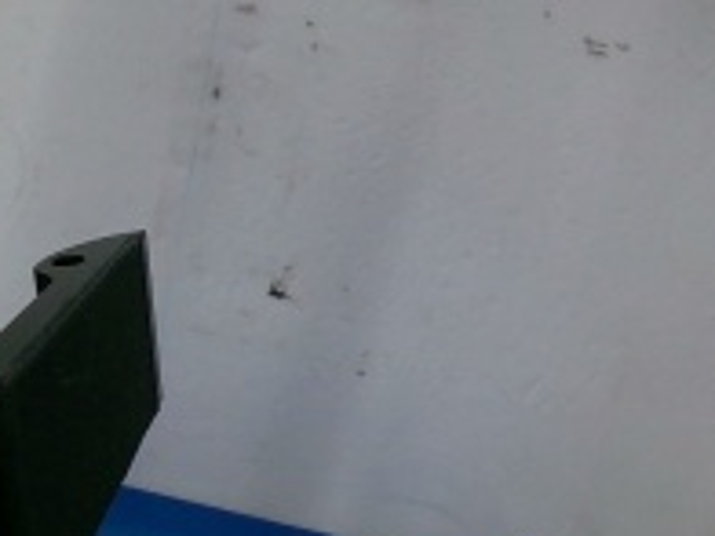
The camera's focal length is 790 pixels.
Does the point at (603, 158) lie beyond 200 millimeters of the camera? yes
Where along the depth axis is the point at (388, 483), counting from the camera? about 297 millimeters
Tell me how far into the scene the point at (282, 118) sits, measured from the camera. about 288 millimeters
